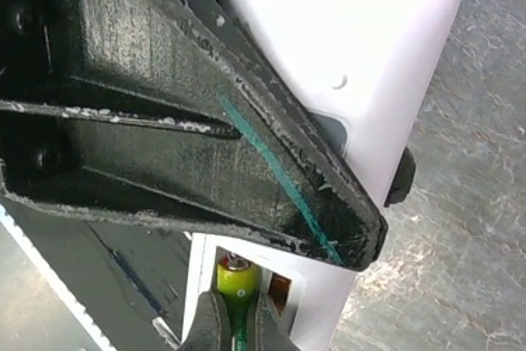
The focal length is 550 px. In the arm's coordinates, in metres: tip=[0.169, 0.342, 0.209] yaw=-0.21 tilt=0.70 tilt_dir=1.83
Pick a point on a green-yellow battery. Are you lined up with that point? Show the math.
Green-yellow battery: pixel (236, 274)
Going straight down, the gripper lands at: (238, 301)
Error right in the picture ~ 0.005 m
Error up in the picture ~ 0.012 m
Picture right, in the arm's axes = (cos(yaw), sin(yaw)) = (cos(-0.21), sin(-0.21)) = (0.978, -0.208)
Picture up, in the arm's axes = (-sin(yaw), cos(yaw)) = (0.208, 0.978)
Move = error right * picture right + error up * picture up = 0.005 * (0.978, -0.208) + 0.012 * (0.208, 0.978) = (0.007, 0.011) m
New position = tip + move = (0.169, 0.342) + (0.007, 0.011) = (0.176, 0.353) m
Distance to move = sqrt(0.007**2 + 0.011**2) = 0.013 m
Lined up (within 0.02 m)? 0.013 < 0.02, so yes
